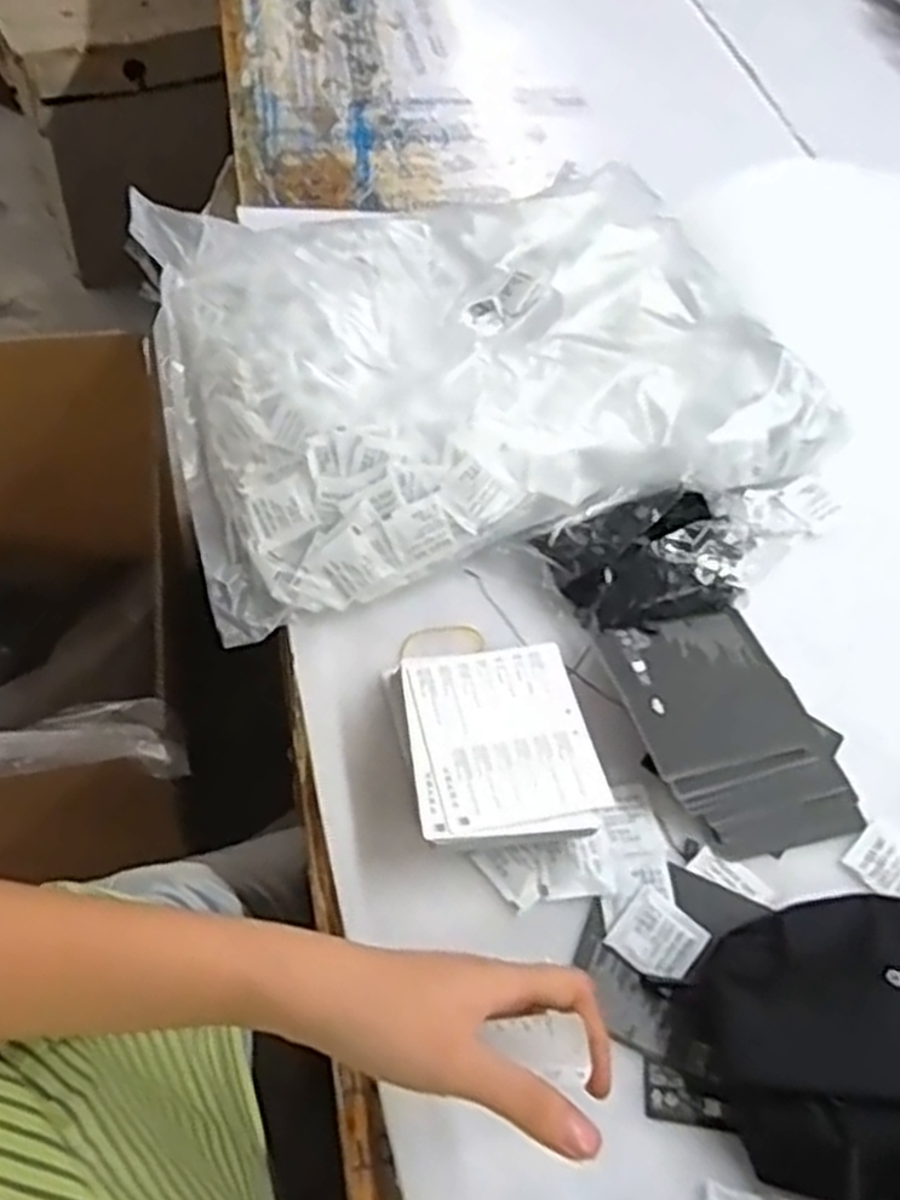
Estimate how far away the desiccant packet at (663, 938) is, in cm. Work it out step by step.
Opposite edges: (622, 908), (693, 966)
Actual span ≈ 4.7 cm
Span in pixels = √((693 − 622)² + (966 − 908)²) = 92 px
Focal length ≈ 930 px
Distance from the camera = focal length × actual span ÷ span in pixels = 930 × 4.7 ÷ 92 = 47.5 cm
